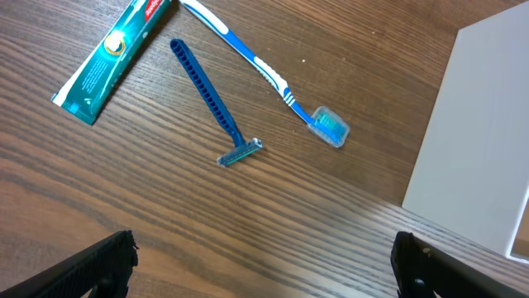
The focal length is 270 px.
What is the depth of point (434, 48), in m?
0.258
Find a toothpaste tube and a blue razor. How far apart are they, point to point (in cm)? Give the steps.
Toothpaste tube: at (81, 95), depth ≈ 21.5 cm
Blue razor: at (245, 148), depth ≈ 22.7 cm
Difference across the image ≈ 13.8 cm
Depth difference = 22.7 − 21.5 = 1.2 cm
Total distance = √(difference across the image² + depth difference²) = √(13.8² + 1.2²) = 13.9 cm
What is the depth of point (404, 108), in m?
0.259
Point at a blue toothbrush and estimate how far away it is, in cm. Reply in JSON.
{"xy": [327, 125], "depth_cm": 24.0}
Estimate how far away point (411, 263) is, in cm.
8.3
